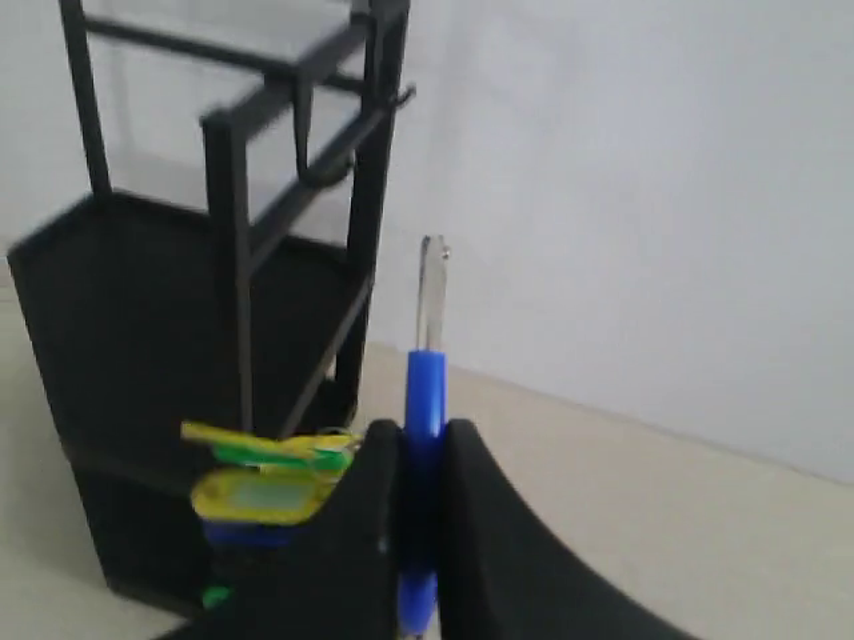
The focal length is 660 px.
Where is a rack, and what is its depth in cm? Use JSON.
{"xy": [170, 314], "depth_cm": 44.2}
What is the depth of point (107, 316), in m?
0.432
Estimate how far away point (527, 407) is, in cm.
65.6
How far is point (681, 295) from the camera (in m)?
0.556
